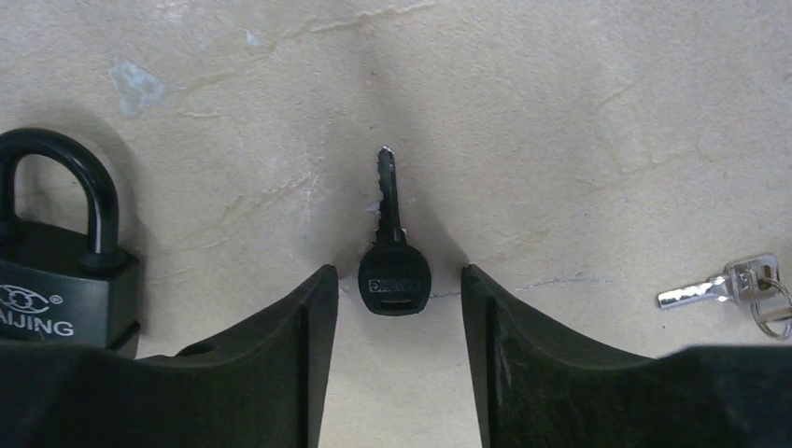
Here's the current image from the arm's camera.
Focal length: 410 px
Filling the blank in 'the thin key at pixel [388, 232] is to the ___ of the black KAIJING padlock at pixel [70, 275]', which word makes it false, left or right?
left
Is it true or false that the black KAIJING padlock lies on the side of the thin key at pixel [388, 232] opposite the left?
false
